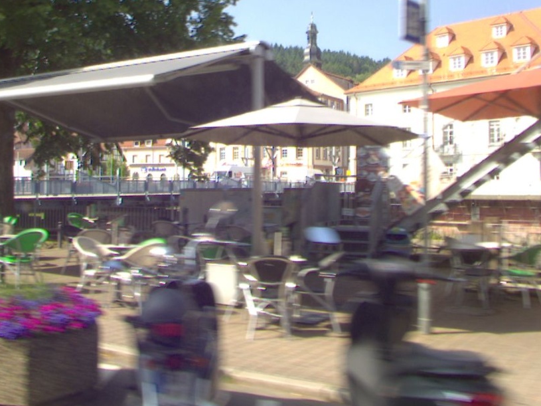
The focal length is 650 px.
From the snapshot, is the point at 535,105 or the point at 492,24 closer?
the point at 535,105

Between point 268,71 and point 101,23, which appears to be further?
point 101,23

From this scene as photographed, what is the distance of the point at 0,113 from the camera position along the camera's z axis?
616 inches

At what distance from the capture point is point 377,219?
11.5m

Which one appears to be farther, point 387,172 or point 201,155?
point 201,155

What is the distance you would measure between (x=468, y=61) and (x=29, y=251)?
61.6 m

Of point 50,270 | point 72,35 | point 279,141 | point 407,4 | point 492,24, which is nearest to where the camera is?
point 407,4

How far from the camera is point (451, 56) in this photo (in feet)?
212

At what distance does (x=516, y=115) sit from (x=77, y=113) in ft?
27.8

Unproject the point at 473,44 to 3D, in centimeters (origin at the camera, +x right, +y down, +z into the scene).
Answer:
(2040, -1549, 6665)

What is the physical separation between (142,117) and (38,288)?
16.4 feet

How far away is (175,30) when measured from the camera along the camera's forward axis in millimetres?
14034

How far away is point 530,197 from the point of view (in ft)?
187

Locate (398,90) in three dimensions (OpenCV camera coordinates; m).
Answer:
(13.03, -11.14, 67.45)

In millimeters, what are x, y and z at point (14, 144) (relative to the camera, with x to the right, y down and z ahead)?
(-6419, -1394, 15840)

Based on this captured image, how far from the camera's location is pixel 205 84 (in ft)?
35.7

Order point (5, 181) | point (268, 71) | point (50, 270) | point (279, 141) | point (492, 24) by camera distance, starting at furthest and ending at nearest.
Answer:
1. point (492, 24)
2. point (5, 181)
3. point (50, 270)
4. point (268, 71)
5. point (279, 141)

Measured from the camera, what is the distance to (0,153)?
51.2ft

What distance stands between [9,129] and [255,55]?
9.11 meters

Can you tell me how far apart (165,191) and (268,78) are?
96.2 feet

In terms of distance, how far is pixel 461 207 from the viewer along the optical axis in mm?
12324

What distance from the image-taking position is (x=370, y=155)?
1344cm

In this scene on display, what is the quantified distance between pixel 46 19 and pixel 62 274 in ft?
16.3
